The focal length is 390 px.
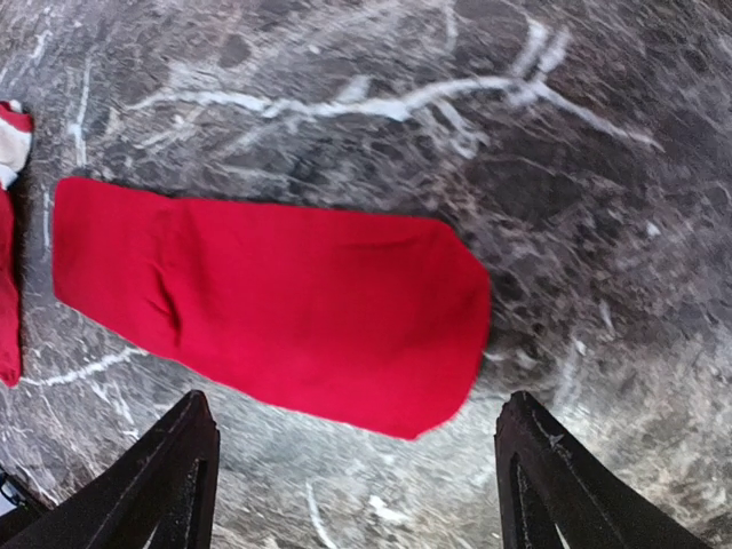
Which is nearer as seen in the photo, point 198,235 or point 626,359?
point 626,359

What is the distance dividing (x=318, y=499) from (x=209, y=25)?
0.218m

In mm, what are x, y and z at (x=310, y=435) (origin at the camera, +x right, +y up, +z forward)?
(-18, -66, 152)

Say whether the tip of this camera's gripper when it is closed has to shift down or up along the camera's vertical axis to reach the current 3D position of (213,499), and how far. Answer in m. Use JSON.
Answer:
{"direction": "down", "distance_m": 0.020}

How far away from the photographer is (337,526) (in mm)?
156

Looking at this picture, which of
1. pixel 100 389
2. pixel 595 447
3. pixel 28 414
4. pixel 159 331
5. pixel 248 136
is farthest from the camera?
pixel 28 414

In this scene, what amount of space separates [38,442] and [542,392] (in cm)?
43.1

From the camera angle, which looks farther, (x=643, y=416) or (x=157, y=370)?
(x=157, y=370)

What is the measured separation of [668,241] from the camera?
0.317 ft

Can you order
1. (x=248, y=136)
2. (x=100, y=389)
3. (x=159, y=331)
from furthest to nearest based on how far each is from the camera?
(x=100, y=389), (x=159, y=331), (x=248, y=136)

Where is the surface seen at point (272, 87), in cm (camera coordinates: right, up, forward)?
(-3.1, 7.2, 13.6)

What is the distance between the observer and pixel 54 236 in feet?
0.617

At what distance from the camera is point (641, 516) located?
3.7 cm

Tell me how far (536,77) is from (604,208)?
0.047 meters

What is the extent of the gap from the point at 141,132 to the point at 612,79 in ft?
0.651

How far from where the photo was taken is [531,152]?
4.30 inches

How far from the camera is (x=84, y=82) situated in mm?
179

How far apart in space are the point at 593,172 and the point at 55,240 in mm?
268

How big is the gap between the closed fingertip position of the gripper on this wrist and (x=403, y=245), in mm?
60

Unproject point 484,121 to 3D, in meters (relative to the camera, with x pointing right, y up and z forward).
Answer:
(0.041, 0.049, 0.113)

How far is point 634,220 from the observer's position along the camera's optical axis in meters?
0.100

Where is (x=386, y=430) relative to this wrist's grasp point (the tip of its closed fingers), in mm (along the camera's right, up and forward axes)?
(10, -27, 55)

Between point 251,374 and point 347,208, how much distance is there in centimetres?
7.7

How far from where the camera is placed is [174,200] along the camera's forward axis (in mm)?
158

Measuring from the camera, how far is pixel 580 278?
0.109m

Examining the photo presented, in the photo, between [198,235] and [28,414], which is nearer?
[198,235]

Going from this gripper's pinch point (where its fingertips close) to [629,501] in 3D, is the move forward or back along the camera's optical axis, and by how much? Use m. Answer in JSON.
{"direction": "back", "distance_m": 0.040}
